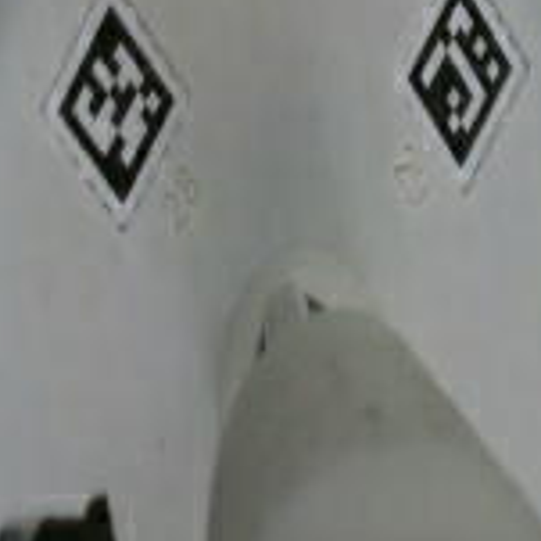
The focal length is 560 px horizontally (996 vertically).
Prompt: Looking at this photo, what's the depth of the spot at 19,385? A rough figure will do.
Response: The depth is 146mm.

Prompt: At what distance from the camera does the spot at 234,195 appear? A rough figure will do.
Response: It's about 146mm away.

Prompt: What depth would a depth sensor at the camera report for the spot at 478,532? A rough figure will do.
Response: Estimated at 59mm.

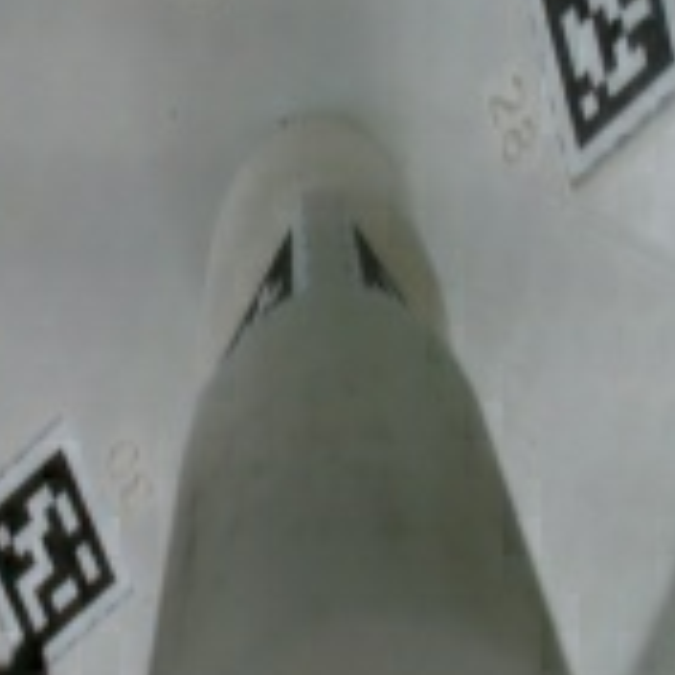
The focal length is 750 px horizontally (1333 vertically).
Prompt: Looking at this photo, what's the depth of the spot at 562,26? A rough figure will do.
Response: The depth is 140mm.

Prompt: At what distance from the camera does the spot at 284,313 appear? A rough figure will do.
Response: It's about 91mm away.

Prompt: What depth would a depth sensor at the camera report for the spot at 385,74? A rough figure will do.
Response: Estimated at 139mm.

